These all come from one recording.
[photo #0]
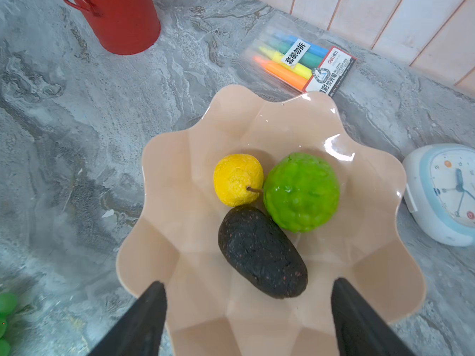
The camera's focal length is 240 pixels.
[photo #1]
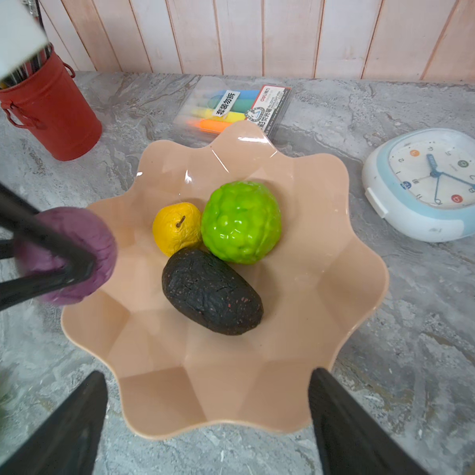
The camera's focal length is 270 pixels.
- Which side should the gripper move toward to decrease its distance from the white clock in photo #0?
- right
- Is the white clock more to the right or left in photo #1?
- right
